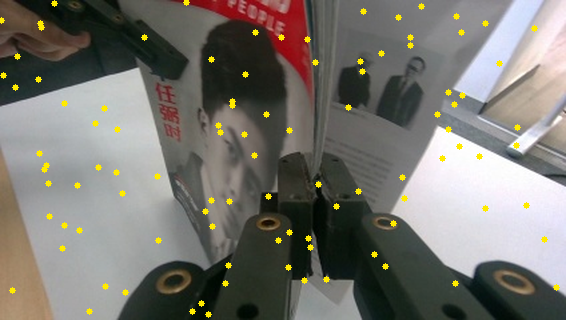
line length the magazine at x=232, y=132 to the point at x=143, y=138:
28.6 cm
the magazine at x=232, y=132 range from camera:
17.9 cm
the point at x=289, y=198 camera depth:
8.0 cm
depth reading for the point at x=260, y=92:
15.3 cm
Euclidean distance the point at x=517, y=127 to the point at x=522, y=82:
59.6 cm
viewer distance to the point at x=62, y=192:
33.6 cm
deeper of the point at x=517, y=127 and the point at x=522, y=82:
the point at x=522, y=82
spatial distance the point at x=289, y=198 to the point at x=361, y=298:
3.1 cm
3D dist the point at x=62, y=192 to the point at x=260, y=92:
31.5 cm
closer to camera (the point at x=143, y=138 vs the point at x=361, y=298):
the point at x=361, y=298
